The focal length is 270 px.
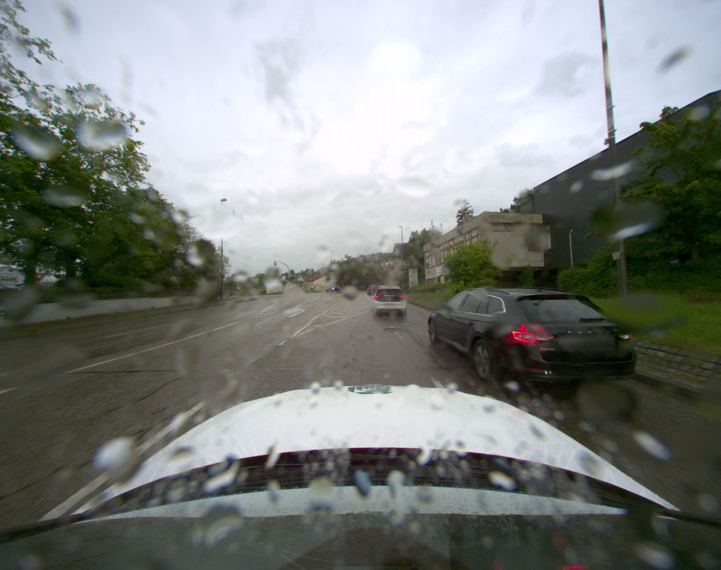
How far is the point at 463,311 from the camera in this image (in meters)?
5.25

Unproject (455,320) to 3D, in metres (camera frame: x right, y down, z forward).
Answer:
(1.79, 0.73, 5.33)

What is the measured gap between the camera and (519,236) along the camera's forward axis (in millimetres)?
24726

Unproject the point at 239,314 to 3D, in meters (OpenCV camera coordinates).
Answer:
(-7.35, 1.78, 15.71)

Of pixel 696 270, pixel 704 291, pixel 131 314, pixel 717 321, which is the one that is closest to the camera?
pixel 717 321

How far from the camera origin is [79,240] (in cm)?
1314

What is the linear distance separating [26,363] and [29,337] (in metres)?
5.93

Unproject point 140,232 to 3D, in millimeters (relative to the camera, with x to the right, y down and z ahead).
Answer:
(-15143, -3361, 18183)

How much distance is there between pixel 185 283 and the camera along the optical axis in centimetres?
2995

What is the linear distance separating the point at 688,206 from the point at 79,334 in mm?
23431

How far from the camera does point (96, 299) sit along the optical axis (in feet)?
53.2

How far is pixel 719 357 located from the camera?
384 centimetres

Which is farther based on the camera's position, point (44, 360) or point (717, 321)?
point (44, 360)

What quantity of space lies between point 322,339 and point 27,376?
571 cm

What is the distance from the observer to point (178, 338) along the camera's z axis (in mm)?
8541

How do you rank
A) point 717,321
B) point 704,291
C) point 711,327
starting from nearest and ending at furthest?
1. point 711,327
2. point 717,321
3. point 704,291

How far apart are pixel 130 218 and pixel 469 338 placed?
2064 cm

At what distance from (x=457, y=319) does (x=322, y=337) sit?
13.7ft

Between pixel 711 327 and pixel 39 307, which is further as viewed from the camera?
pixel 39 307

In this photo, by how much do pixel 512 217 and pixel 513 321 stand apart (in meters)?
24.8

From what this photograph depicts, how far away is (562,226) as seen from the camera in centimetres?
2311

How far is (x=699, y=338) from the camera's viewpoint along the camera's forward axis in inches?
176

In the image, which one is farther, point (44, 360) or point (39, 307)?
point (39, 307)
